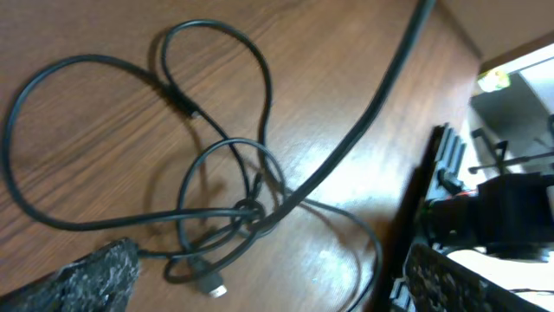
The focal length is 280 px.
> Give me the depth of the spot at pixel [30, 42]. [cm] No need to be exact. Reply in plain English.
The depth of the spot at pixel [30, 42] is 24 centimetres.
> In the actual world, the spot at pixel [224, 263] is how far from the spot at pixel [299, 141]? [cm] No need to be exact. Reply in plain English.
Taking depth into account, the spot at pixel [224, 263] and the spot at pixel [299, 141] are 17 centimetres apart.
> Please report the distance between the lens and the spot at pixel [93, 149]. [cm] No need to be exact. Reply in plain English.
The spot at pixel [93, 149] has a depth from the camera of 24 centimetres.
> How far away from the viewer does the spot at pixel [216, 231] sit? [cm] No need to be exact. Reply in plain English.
From the viewpoint of this photo, the spot at pixel [216, 231] is 27 centimetres away.
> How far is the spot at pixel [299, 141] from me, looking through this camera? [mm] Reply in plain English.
The estimated depth of the spot at pixel [299, 141] from the camera is 351 millimetres.
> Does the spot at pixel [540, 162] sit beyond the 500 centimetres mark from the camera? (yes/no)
no
